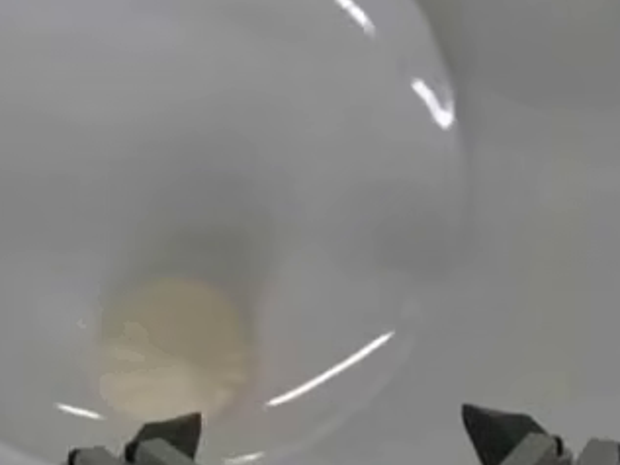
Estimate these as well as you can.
How far off is the point at [94, 372] from whoever took this picture in inches? Round it. Tell me briefly.
=> 13 in or so.
Range to the point at [577, 135] in inches? Round it. Tell me briefly.
=> 17 in from the camera.
Check whether the distance from the camera to the point at [439, 163] exceeds 31 in. Yes or no?
=> No
The point at [581, 149] closer than the point at [220, 239]? Yes or no?
=> No
Quick one: depth of the point at [225, 307] in inches? Round it. Tell me briefly.
=> That's 14 in.
distance from camera to the point at [431, 223] in inches? Round it. Tell me briefly.
=> 15 in.
